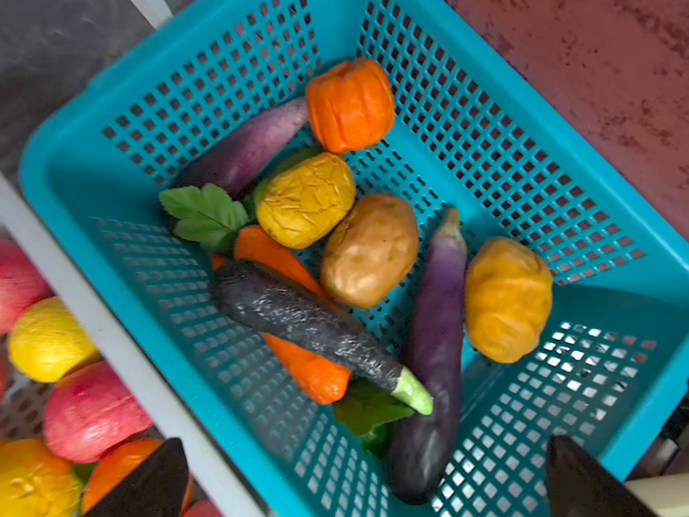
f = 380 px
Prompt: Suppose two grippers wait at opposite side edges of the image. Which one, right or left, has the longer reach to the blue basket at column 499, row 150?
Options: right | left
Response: left

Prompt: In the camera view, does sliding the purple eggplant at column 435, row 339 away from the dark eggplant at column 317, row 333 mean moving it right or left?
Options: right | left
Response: right

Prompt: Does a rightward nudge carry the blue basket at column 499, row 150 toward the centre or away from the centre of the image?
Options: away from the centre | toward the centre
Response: away from the centre

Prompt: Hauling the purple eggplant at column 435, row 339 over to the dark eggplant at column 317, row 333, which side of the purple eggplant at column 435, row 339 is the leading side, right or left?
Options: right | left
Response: left

